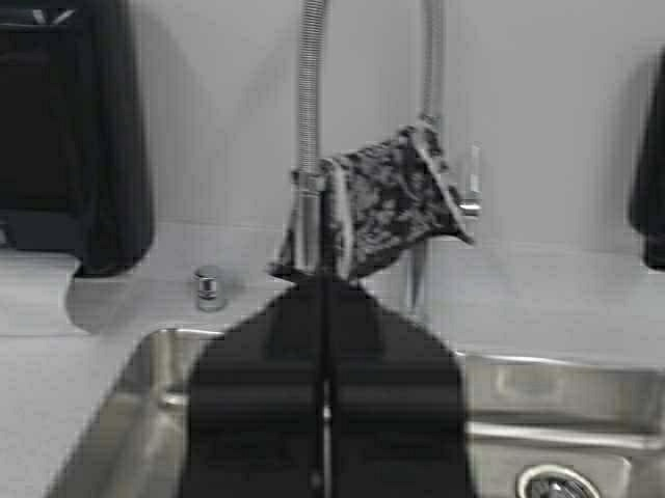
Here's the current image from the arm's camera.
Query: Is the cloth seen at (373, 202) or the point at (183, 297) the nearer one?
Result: The cloth seen at (373, 202).
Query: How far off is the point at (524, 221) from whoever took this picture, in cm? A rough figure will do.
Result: 93 cm.
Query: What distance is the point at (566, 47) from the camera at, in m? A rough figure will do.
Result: 0.82 m.
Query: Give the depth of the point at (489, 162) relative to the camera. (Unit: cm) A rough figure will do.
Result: 90 cm.
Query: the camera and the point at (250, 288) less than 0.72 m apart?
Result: No.
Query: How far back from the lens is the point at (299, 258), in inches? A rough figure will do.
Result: 29 in.
